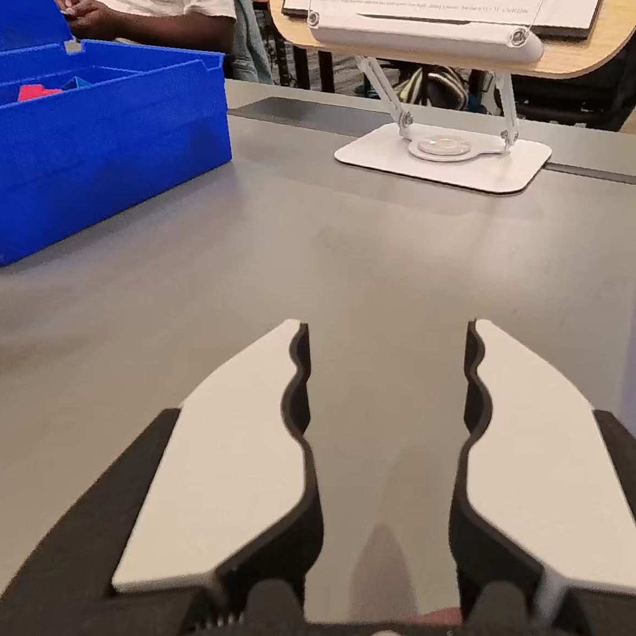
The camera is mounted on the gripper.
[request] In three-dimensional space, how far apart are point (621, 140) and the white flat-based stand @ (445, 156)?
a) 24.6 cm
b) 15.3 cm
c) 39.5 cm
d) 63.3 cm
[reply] a) 24.6 cm
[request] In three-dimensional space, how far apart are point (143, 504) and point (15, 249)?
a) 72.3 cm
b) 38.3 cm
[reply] b) 38.3 cm
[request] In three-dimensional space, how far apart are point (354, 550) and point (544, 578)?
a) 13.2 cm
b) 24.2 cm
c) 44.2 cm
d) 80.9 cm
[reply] a) 13.2 cm
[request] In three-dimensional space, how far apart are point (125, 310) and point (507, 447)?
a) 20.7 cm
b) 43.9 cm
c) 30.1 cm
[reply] c) 30.1 cm
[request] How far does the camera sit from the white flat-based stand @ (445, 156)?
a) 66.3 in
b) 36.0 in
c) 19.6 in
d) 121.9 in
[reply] c) 19.6 in
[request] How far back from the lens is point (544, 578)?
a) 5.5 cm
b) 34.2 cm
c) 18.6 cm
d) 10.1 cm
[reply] a) 5.5 cm
